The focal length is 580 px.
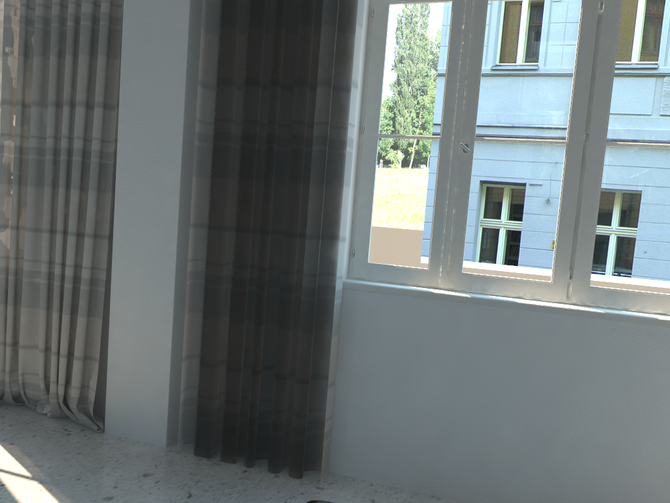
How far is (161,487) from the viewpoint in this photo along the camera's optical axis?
250cm

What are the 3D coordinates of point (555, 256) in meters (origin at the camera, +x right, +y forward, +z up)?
(0.95, 2.49, 0.01)

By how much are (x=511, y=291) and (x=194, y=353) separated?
1563 millimetres

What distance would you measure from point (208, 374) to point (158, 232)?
732mm

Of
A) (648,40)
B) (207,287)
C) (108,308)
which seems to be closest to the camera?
(648,40)

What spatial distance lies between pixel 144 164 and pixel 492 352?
1864 millimetres

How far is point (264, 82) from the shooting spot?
2709 mm

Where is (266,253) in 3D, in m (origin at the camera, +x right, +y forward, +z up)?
(-0.31, 2.67, 0.02)

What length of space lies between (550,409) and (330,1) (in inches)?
77.5

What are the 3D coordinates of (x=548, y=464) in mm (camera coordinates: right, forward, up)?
(903, 2451, -866)

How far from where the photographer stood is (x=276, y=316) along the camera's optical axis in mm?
2792

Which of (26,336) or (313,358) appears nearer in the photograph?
(313,358)

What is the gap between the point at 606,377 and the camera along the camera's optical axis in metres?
2.36

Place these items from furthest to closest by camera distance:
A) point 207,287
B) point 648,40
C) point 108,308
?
point 108,308
point 207,287
point 648,40

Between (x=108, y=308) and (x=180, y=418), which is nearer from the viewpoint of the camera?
(x=180, y=418)

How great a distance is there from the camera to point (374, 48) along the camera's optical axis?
2.68 meters

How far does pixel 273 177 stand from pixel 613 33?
5.07ft

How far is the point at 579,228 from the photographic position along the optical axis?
2452 millimetres

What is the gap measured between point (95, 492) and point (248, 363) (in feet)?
2.77

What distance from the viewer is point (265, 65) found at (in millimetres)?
2702

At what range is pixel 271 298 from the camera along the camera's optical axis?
109 inches

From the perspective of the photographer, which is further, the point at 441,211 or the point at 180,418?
the point at 180,418

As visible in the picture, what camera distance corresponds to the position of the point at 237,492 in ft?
8.23
